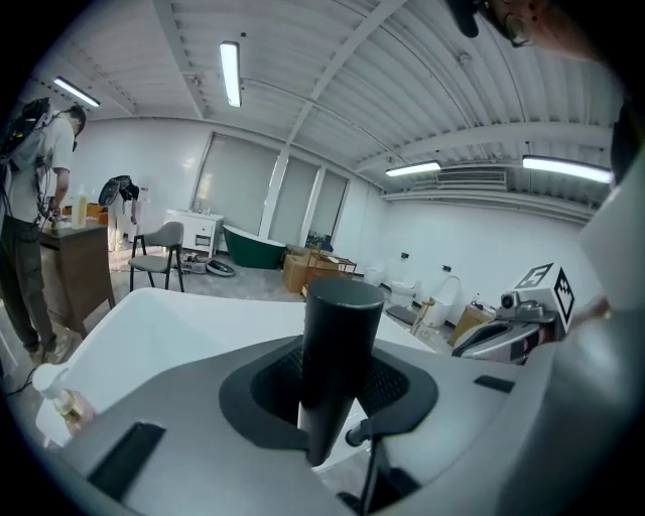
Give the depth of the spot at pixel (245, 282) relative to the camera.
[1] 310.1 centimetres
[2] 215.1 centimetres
2
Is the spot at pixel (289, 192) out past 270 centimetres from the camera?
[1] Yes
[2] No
1
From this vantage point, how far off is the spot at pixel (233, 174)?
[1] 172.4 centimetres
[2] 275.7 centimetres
2
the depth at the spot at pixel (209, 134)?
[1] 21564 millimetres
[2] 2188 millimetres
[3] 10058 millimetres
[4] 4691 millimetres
2
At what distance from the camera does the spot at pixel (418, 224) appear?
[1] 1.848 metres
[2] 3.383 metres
2
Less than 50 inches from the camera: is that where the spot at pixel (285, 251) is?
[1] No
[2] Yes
1
